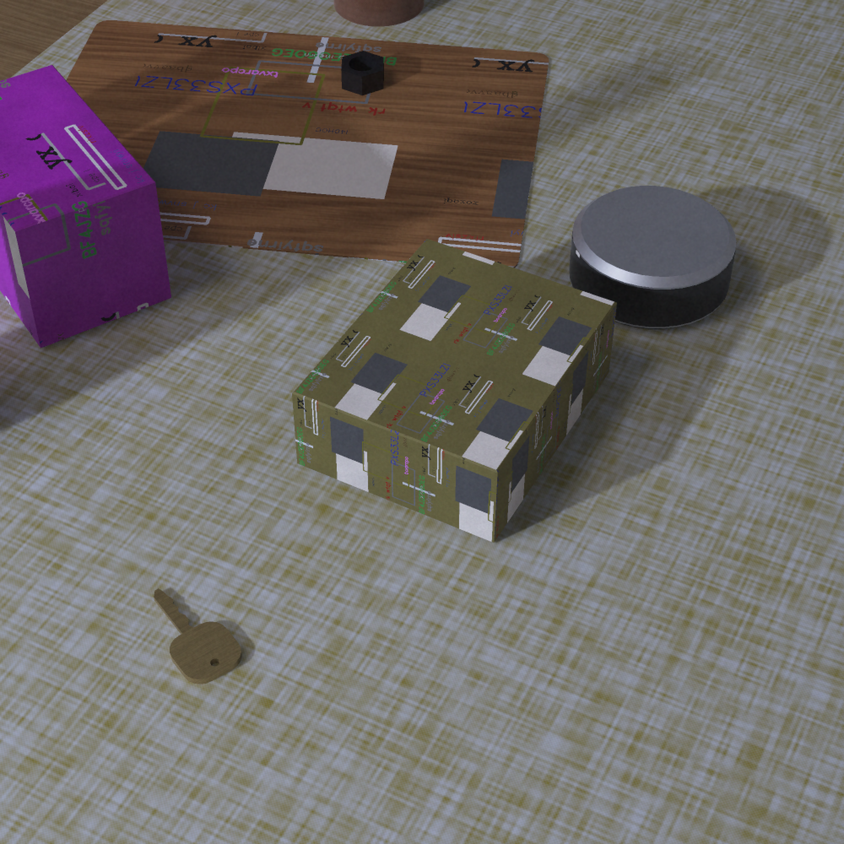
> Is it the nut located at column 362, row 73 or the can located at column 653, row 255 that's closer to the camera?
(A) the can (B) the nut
(A)
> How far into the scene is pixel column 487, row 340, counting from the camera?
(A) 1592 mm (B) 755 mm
(B)
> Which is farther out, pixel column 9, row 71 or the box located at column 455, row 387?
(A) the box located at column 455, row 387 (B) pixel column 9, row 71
(B)
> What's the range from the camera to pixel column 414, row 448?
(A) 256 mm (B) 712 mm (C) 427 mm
(B)
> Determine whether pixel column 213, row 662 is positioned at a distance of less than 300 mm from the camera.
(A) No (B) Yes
(A)
